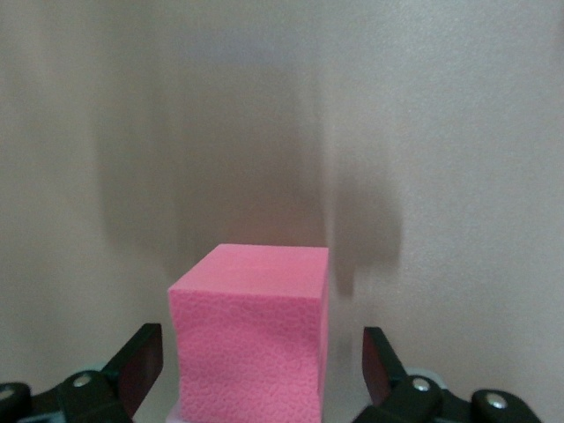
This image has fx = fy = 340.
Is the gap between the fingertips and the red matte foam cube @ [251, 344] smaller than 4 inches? yes
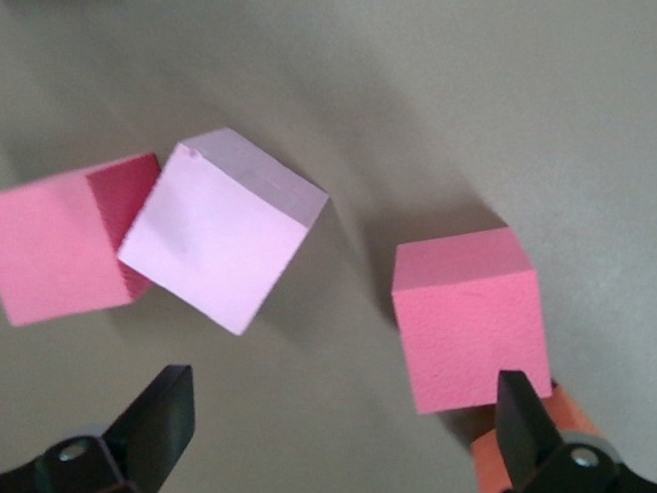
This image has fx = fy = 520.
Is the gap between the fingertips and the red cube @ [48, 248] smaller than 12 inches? yes
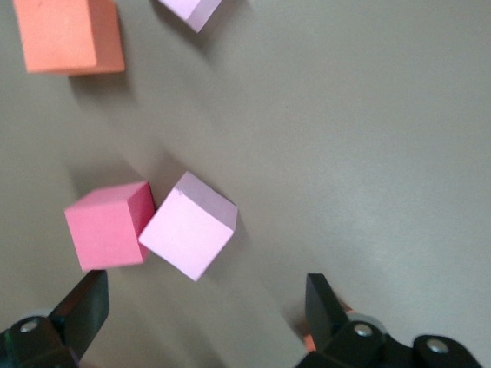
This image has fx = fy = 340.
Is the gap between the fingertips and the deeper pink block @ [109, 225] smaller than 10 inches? yes
